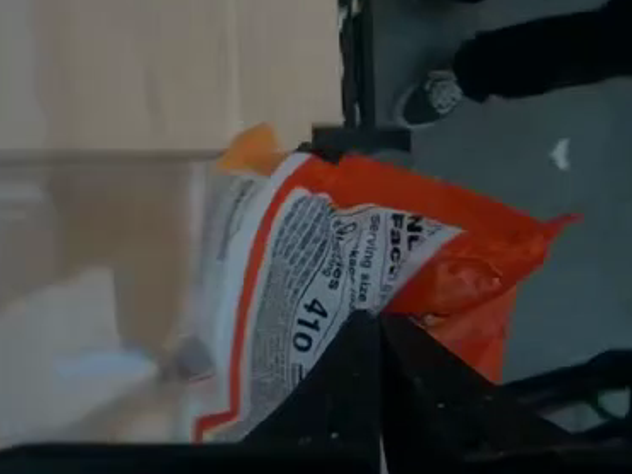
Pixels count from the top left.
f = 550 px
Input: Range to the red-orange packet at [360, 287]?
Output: 11.3 centimeters
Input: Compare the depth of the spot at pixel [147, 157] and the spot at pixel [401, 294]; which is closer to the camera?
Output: The spot at pixel [401, 294]
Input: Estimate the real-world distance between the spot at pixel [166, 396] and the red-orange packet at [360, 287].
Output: 21.4 centimeters
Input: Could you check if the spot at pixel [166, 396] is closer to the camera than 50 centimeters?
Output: Yes
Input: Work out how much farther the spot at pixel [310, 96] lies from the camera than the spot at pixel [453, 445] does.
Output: 25.2 centimeters
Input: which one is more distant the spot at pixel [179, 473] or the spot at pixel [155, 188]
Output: The spot at pixel [155, 188]
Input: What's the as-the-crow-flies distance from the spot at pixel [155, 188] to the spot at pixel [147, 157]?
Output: 1.6 centimeters
